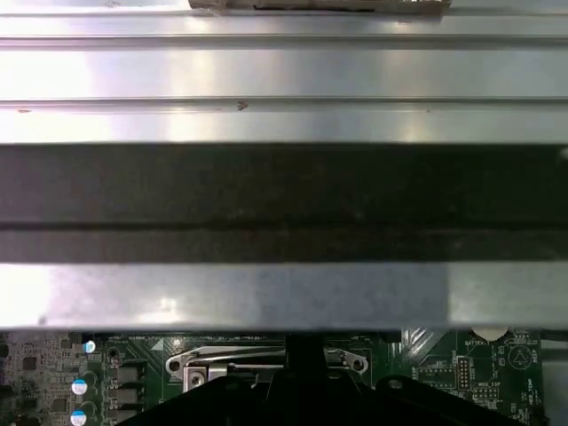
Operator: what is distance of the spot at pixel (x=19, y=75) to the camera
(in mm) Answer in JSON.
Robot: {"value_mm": 215}
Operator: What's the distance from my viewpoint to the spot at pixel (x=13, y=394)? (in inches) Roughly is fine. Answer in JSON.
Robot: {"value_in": 7}
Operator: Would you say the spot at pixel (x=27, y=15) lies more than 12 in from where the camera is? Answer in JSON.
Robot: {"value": false}
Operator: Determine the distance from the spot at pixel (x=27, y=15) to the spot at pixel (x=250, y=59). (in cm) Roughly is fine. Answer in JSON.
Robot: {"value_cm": 14}
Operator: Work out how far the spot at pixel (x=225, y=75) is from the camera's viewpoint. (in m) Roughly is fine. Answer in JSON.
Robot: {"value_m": 0.22}
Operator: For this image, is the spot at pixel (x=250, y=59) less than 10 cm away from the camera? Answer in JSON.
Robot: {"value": false}
